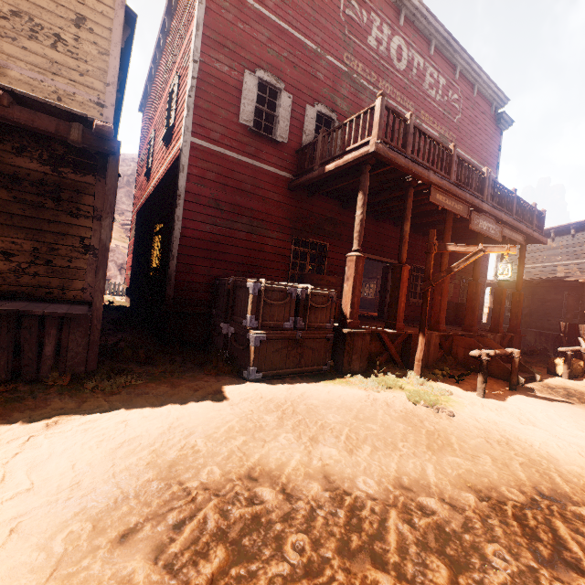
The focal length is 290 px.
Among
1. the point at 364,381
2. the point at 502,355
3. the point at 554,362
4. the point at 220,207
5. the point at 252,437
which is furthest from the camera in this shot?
the point at 554,362

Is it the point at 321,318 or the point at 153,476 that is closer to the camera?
the point at 153,476

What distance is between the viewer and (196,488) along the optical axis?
7.73ft

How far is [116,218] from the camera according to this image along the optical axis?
3784cm

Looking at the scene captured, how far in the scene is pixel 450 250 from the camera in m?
6.39

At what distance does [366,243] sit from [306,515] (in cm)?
940

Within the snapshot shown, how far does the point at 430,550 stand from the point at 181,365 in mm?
4817

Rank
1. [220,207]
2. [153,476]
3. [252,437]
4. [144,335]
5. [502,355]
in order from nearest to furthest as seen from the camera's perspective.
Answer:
[153,476] < [252,437] < [502,355] < [220,207] < [144,335]

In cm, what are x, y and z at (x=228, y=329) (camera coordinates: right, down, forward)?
(-127, 74, 584)

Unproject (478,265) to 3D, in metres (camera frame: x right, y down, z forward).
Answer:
(6.14, -0.89, 9.65)

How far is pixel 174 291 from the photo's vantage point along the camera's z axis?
699cm

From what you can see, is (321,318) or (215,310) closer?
(321,318)

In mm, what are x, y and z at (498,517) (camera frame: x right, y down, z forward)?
(1696, 1854, 2406)

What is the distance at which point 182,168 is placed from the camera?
689 cm

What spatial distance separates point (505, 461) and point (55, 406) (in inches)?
207

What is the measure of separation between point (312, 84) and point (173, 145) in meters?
4.54

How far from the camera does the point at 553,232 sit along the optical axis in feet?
57.6

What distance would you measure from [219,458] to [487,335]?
1014cm

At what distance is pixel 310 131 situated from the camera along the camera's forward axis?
28.9 feet

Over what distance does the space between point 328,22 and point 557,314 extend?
1888 cm

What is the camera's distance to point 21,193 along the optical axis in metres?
5.31

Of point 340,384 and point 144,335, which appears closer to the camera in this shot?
point 340,384

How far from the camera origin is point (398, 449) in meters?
3.36
